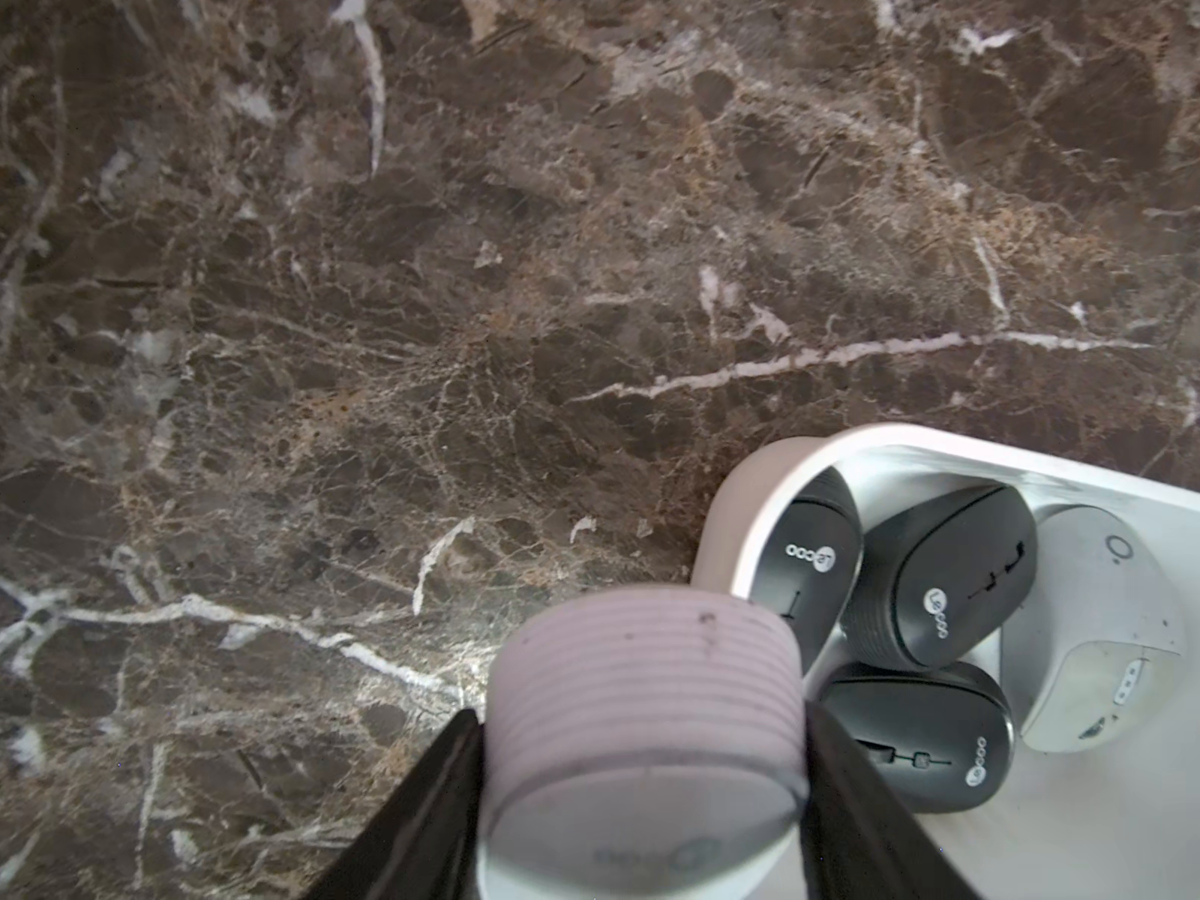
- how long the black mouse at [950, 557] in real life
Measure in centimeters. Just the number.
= 9.1
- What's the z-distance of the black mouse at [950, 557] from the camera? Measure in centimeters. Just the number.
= 19.7
